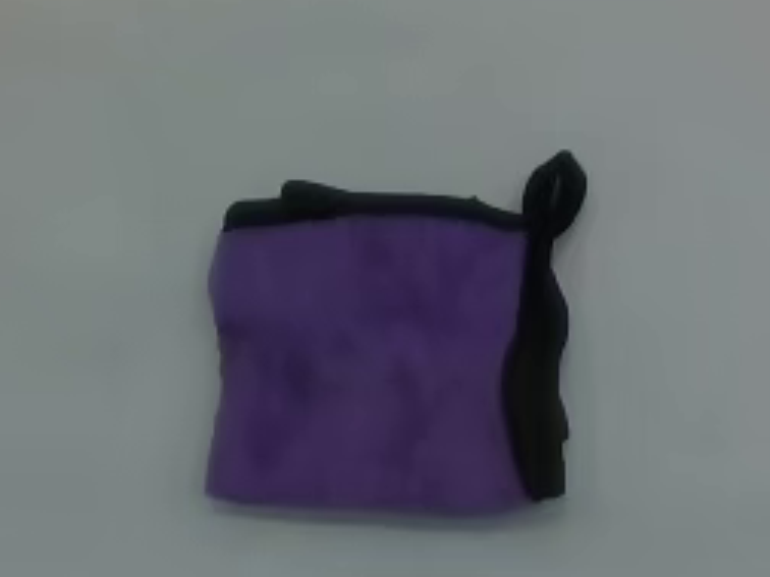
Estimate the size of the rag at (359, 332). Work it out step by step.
Physical size ≈ 11.1 cm
Edge pixels: (217, 330), (565, 335)
Apparent size = √((565 - 217)² + (335 - 330)²) = 348 px
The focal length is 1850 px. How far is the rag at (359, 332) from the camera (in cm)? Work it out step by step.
Depth = focal length × physical size / apparent size = 1850 × 11.1 / 348 = 59.0 cm
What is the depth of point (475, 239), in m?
0.599
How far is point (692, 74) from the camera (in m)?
0.647
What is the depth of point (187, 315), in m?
0.611
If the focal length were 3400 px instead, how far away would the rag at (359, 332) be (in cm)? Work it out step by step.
Depth = focal length × physical size / apparent size = 3400 × 11.1 / 348 = 108.4 cm
